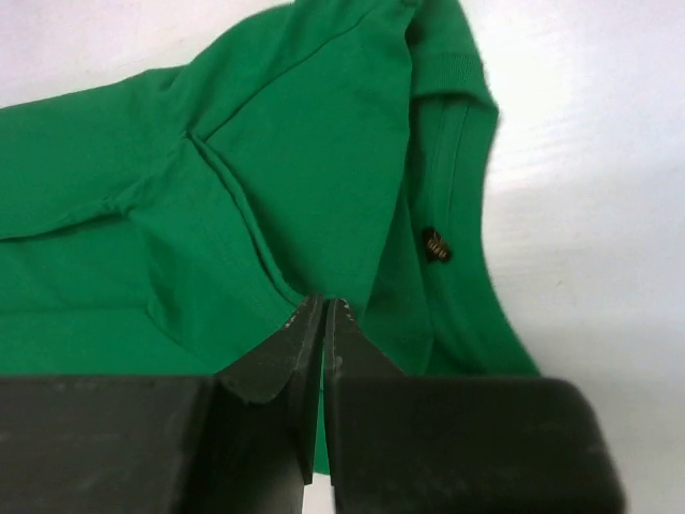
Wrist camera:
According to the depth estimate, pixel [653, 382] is 186 millimeters from the camera.
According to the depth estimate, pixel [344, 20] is 218 millimeters from the camera.
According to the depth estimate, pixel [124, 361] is 291 millimeters from the camera.
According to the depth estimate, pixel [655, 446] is 188 millimeters from the camera.
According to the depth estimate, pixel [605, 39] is 181 millimeters from the camera.
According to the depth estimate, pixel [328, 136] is 223 millimeters from the camera.
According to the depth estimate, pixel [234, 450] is 50 millimeters from the camera.
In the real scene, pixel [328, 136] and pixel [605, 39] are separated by 133 millimeters, point to point.
